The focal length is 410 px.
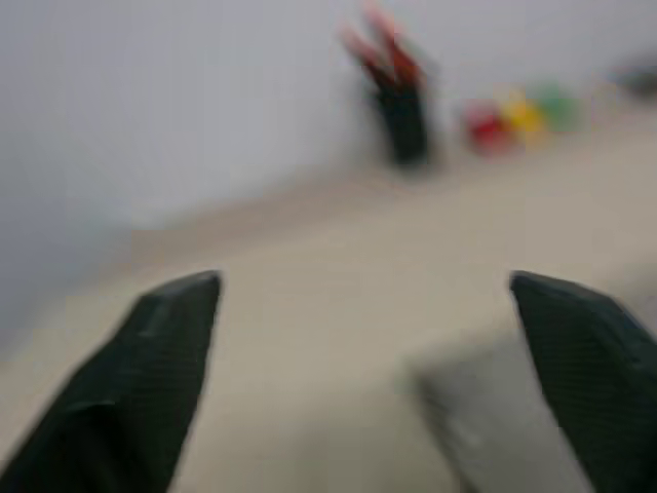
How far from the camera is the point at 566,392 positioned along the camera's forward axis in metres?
0.079

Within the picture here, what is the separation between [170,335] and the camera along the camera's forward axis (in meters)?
0.070

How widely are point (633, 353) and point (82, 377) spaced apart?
8.5cm

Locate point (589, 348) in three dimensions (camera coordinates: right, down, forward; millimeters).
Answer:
(45, 17, 70)

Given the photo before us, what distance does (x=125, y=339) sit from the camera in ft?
0.215

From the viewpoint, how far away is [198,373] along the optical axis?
0.280 feet

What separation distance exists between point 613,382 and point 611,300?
17 millimetres

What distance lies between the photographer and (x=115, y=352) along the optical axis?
6.3 centimetres

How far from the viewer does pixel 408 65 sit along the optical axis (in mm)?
490

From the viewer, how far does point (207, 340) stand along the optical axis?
9.5 centimetres

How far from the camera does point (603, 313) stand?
0.229 feet

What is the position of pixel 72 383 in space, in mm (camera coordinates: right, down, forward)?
(-39, 21, 61)

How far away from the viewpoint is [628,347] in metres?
0.063

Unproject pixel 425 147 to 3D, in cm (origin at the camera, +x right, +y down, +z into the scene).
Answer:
(13.4, -14.0, 56.0)

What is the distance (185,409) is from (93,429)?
0.019 meters
